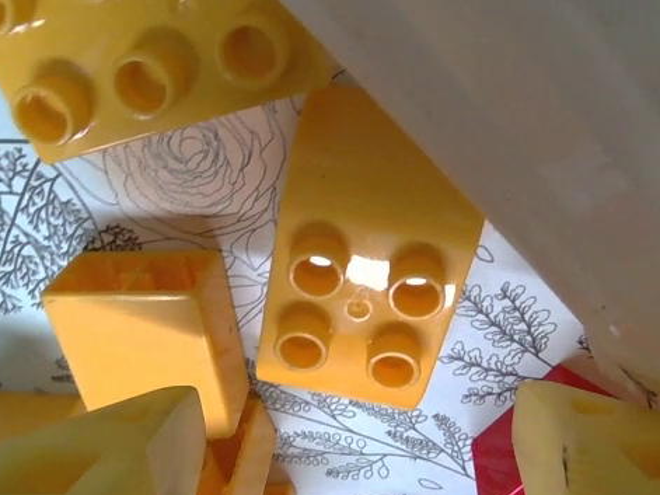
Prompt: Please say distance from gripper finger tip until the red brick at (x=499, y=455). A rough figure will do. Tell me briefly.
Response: Roughly 5 cm.

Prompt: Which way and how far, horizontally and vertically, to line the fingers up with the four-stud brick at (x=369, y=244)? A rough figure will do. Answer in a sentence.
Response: Jog 0 cm to the right and 3 cm up.

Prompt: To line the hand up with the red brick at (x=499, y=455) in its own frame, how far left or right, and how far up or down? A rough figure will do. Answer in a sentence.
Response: The in-plane displacement from the gripper axis to the red brick at (x=499, y=455) amounts to 3 cm to the right and 3 cm down.

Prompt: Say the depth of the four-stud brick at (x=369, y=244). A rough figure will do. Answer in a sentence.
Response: The four-stud brick at (x=369, y=244) sits about 9 cm away.

